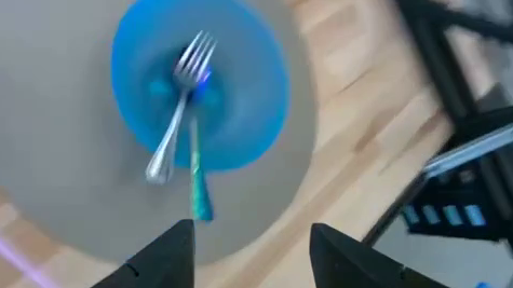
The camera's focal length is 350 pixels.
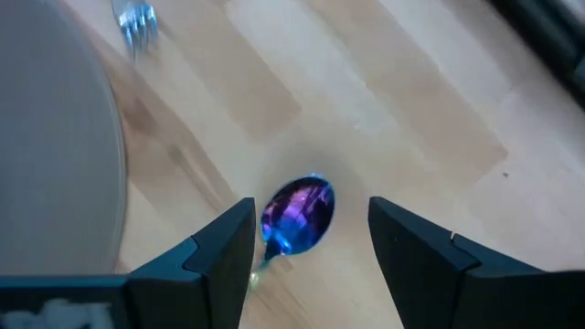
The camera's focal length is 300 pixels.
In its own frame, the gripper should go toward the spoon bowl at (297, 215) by 0.6 cm left and 3.8 cm down.
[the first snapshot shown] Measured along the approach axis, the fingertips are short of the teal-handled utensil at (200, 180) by 17.1 cm.
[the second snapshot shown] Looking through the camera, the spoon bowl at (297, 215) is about 18.0 cm away.
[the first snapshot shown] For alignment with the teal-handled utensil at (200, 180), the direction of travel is left.
